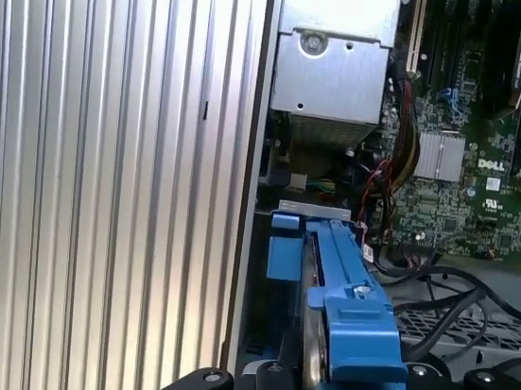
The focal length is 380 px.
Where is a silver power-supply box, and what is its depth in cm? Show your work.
Position in the image: (335, 44)
Edges: (276, 64), (385, 76)
Span in the image = sqrt((385 - 276)^2 + (76 - 64)^2) = 110 px
True span ≈ 6.3 cm
Distance from the camera = focal length * true span / span in the image = 380 * 6.3 / 110 = 21.8 cm
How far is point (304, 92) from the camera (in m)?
0.213
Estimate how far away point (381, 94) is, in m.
0.215
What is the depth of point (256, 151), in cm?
21.0
